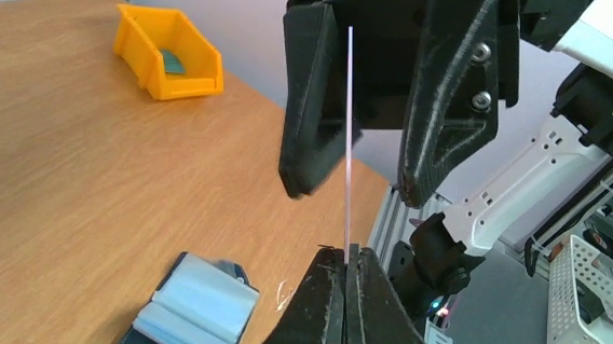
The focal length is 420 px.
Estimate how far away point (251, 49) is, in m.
0.86
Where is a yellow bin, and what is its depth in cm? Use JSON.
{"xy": [135, 35], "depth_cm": 66.6}
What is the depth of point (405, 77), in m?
0.19
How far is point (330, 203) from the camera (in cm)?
70.0
